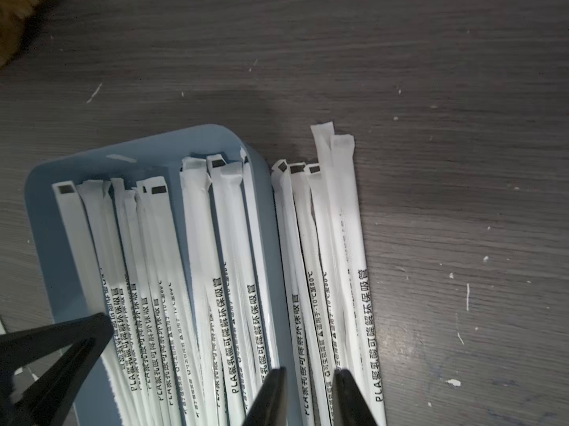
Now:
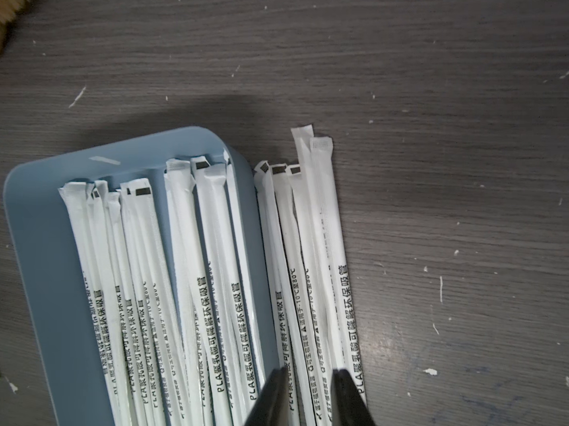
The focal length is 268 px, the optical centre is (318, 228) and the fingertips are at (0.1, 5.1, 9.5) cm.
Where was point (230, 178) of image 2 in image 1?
[247, 177]
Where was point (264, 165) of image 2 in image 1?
[282, 164]
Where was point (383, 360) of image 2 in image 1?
[403, 368]
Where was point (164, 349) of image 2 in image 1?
[180, 348]
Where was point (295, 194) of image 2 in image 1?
[313, 194]
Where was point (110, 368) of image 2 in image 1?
[127, 364]
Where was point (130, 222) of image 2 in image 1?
[145, 220]
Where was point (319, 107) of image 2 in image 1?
[341, 103]
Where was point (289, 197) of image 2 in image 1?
[308, 198]
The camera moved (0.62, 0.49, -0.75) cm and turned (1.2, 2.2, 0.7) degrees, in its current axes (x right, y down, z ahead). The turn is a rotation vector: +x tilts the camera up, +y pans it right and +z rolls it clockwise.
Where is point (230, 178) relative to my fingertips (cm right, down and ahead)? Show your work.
Same point in image 1: (247, 177)
Lens distortion: small
With the camera's turn undone = (247, 177) rotated by (-1.2, -2.2, -0.7) degrees = (236, 183)
Disparity in x = 236 - 230 = 6 px, too small to triangulate
Depth ≈ 19.2 cm
Right of the camera ≈ -6.3 cm
Down from the camera ≈ -3.3 cm
Offset = (right, down, depth) - fingertips = (-6.3, -3.3, 19.2) - (0.1, 5.1, 9.5) = (-6.4, -8.4, 9.7) cm
Would the fingertips close on that exact spot? no
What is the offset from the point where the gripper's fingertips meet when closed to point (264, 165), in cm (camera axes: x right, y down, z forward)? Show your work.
Same point in image 1: (282, 164)
Lens distortion: small
With the camera's turn undone = (282, 164) rotated by (-1.2, -2.2, -0.7) degrees = (271, 170)
Disparity in x = 271 - 264 = 7 px, too small to triangulate
Depth ≈ 18.7 cm
Right of the camera ≈ -3.8 cm
Down from the camera ≈ -4.1 cm
Offset = (right, down, depth) - fingertips = (-3.8, -4.1, 18.7) - (0.1, 5.1, 9.5) = (-3.9, -9.2, 9.2) cm
Would the fingertips close on that exact spot? no
